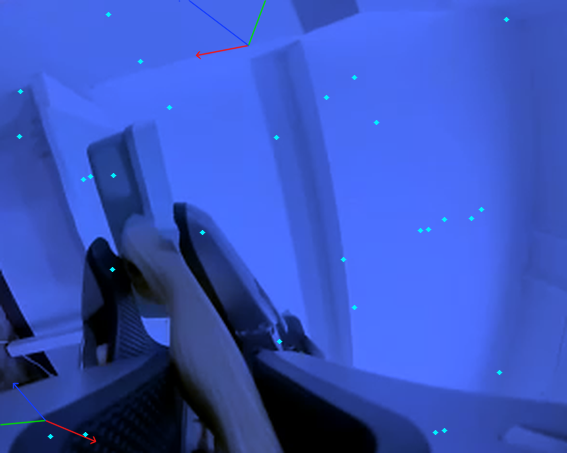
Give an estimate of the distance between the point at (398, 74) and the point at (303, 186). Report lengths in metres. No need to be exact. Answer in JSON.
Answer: {"answer_m": 0.60}
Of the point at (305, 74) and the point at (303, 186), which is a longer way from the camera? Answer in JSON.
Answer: {"answer": "point at (303, 186)"}
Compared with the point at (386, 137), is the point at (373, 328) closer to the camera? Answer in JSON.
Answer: {"answer": false}
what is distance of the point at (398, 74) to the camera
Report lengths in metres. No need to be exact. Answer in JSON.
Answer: {"answer_m": 1.10}
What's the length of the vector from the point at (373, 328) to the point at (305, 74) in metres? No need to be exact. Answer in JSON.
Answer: {"answer_m": 1.14}
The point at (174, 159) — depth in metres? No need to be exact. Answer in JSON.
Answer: {"answer_m": 1.00}
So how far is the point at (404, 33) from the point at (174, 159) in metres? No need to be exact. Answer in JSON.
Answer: {"answer_m": 1.07}
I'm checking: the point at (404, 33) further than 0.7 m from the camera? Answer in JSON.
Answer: {"answer": true}
